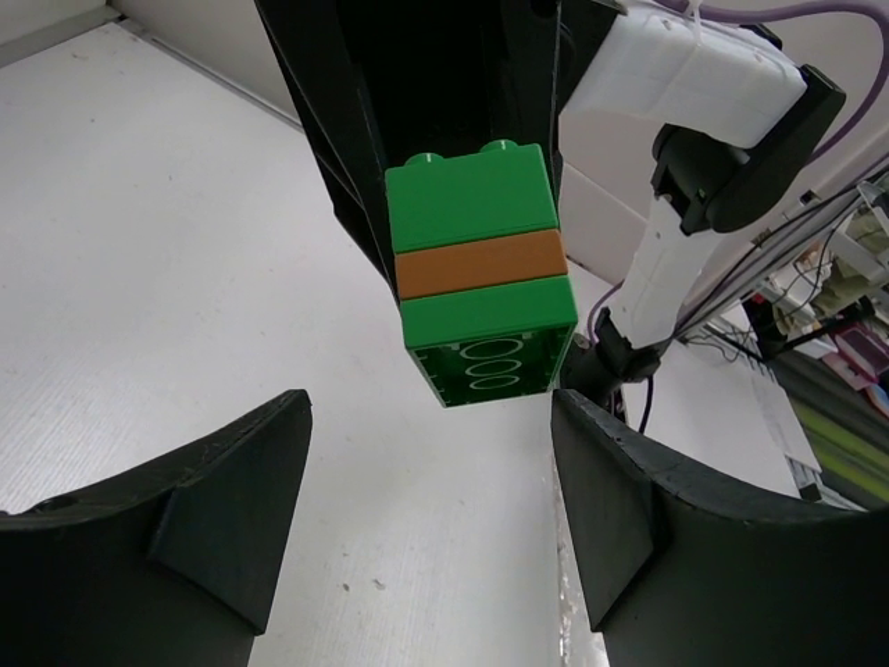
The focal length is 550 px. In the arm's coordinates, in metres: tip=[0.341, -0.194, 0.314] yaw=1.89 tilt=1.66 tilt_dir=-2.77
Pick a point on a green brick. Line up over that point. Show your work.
Green brick: pixel (492, 193)
Going straight down, the gripper lands at: (427, 400)
Offset right in the image ≈ -0.019 m (measured parallel to the ground, though from here the point appears right of the landing spot)
Offset up in the image ≈ -0.002 m
Image right, in the arm's axes = (cos(yaw), sin(yaw)) = (cos(1.89), sin(1.89)) = (-0.314, 0.949)
Image up, in the arm's axes = (-sin(yaw), cos(yaw)) = (-0.949, -0.314)
Move = offset right × image right + offset up × image up = -0.019 × (-0.314, 0.949) + (-0.002) × (-0.949, -0.314) = (0.008, -0.017) m
New position = tip + move = (0.341, -0.194) + (0.008, -0.017) = (0.349, -0.211) m
Distance to move = √(0.008² + (-0.017)²) = 0.019 m
Lined up before moving (within 0.02 m)? 0.019 < 0.02, so yes
